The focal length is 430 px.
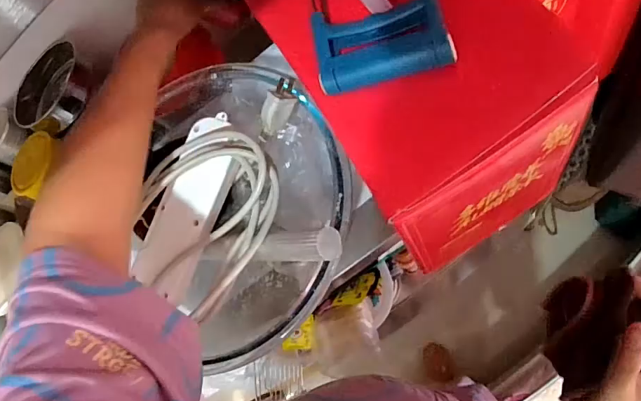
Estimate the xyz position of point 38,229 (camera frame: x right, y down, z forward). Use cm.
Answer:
(-19.4, 2.1, 25.2)

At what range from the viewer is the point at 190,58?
47.5cm

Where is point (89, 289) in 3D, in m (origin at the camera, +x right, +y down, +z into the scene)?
(-0.141, 0.057, 0.235)

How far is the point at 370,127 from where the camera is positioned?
0.244 meters

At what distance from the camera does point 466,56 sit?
230 millimetres

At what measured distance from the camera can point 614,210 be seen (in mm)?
1126

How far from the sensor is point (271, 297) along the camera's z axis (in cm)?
44.8

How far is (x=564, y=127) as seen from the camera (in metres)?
0.240

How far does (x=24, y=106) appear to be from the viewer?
43.7 cm

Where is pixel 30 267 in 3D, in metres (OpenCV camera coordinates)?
(-0.184, 0.045, 0.229)

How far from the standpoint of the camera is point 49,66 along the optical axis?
0.434 m

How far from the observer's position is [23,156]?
0.420 m
